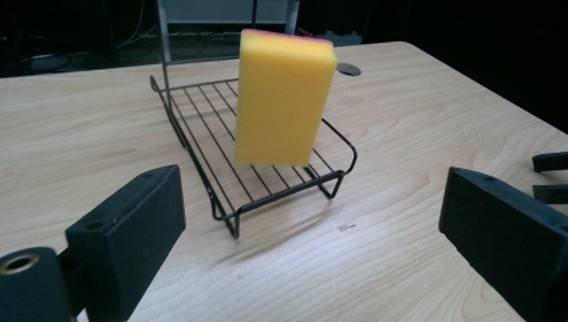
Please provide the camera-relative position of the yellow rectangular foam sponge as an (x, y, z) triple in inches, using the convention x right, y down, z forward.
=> (0.1, -2.7, 8.0)
